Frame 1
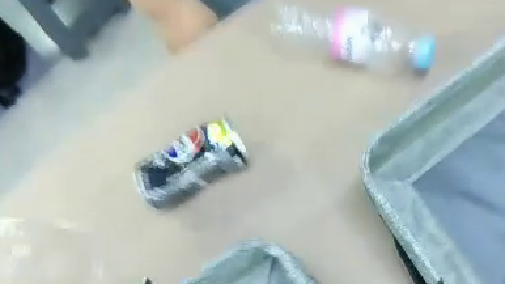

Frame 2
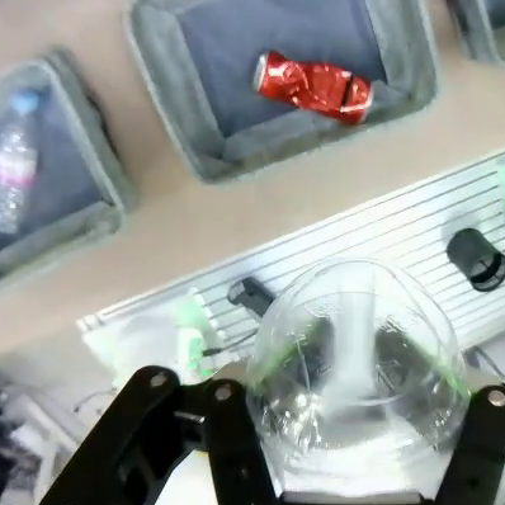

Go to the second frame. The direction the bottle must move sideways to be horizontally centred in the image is right.
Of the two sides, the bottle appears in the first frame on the right.
